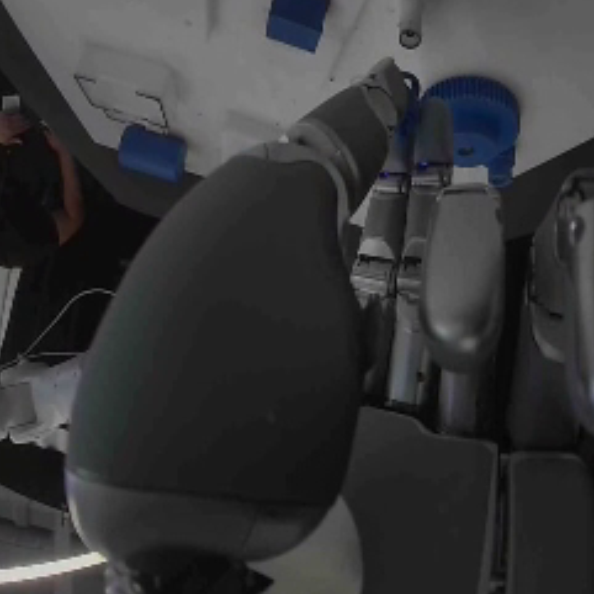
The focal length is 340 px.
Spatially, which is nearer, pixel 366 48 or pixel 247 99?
pixel 366 48

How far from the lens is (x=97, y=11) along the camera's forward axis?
143 millimetres

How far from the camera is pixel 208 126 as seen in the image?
264mm

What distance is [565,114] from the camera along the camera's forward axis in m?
0.138

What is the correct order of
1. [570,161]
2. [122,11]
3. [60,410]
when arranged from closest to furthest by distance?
1. [122,11]
2. [570,161]
3. [60,410]

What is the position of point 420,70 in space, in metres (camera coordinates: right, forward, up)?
(0.062, 0.146, 0.090)

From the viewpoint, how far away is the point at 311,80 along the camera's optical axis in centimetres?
16.4

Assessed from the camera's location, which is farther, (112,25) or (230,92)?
(230,92)

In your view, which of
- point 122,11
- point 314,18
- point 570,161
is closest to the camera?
point 314,18

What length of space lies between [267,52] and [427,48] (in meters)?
0.080

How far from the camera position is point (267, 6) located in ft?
0.397

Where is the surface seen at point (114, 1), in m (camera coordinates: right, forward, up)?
(-0.099, 0.133, 0.117)

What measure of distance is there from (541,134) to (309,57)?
5.77 inches

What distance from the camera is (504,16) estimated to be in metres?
0.101

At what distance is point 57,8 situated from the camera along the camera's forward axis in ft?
0.469

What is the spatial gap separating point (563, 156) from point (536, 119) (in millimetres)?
49

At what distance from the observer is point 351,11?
0.115 metres

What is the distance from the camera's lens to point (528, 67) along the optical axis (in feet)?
0.395

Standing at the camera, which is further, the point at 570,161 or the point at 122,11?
the point at 570,161

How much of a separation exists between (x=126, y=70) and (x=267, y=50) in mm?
108

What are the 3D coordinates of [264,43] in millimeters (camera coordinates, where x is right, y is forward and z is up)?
(-17, 143, 97)

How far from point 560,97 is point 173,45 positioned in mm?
223

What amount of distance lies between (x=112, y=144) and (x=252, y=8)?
32.1 centimetres
